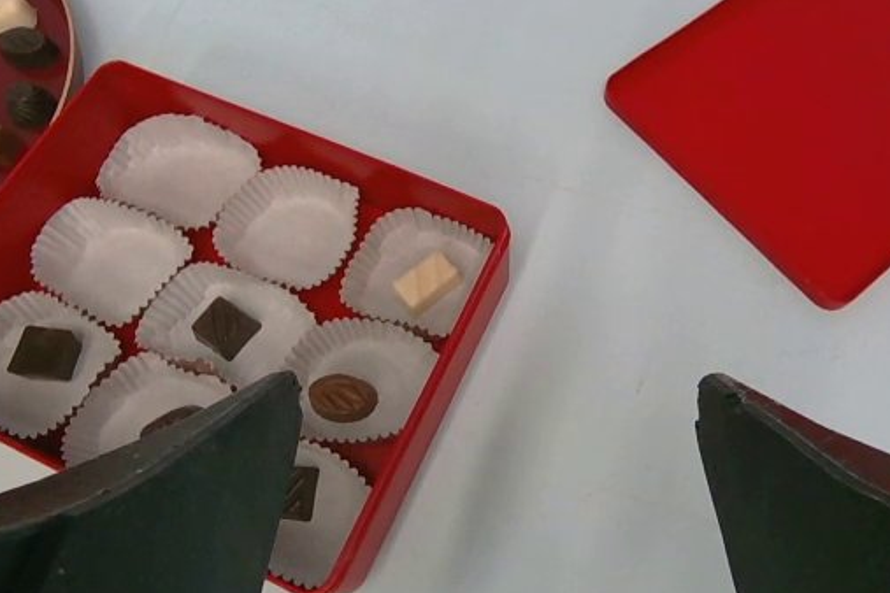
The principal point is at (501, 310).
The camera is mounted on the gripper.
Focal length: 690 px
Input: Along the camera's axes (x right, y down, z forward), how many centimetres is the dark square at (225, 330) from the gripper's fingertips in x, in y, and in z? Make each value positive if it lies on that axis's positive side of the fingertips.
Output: [-14.8, -0.6, 22.1]
